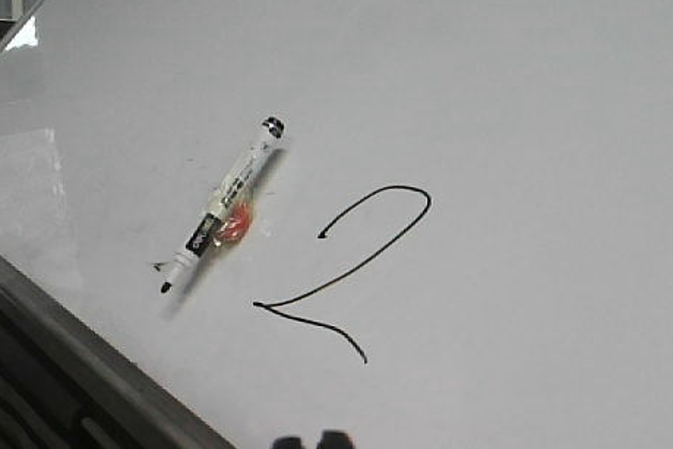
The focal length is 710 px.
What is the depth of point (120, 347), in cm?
48.3
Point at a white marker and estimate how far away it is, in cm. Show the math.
Position in the image: (220, 205)
Opposite edges: (164, 291), (277, 119)
Size in pixels = sqrt((277 - 164)**2 + (291 - 119)**2) = 206 px
True size ~ 13.7 cm
Depth = focal length * true size / size in pixels = 710 * 13.7 / 206 = 47.2 cm
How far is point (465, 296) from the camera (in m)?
0.36
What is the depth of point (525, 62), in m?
0.42
